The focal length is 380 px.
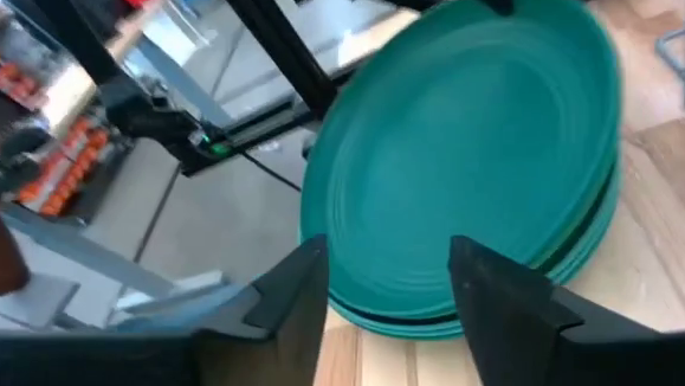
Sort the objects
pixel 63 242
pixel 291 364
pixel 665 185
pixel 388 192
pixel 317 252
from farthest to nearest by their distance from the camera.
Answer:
1. pixel 63 242
2. pixel 388 192
3. pixel 665 185
4. pixel 317 252
5. pixel 291 364

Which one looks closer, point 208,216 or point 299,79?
point 299,79

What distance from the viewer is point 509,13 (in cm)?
27.2

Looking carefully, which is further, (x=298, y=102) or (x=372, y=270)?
(x=298, y=102)

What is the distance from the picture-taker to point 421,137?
321mm

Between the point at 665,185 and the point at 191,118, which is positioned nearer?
the point at 665,185

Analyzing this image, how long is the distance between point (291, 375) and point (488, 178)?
22.5 cm

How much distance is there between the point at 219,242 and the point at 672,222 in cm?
188.3

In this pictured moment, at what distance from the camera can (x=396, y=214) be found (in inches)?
12.18

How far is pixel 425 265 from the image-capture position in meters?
0.27

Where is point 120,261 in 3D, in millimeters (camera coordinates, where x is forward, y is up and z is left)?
(1624, -283, 924)

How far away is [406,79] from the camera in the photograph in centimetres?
34.0

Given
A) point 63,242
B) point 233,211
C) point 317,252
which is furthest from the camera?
point 233,211

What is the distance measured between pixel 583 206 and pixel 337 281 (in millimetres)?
172

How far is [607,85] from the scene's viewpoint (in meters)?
0.20

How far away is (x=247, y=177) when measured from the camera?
2140mm

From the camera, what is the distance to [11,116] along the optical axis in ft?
4.82

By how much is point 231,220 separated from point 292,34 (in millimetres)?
1626

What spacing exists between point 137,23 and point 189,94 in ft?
1.99

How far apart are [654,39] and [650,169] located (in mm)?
140

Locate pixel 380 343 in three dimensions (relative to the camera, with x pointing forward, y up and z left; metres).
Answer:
(0.289, -0.114, -0.029)

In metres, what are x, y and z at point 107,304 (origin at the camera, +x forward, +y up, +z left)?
(1.925, -0.551, 1.158)

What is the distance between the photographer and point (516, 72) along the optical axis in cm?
26.6
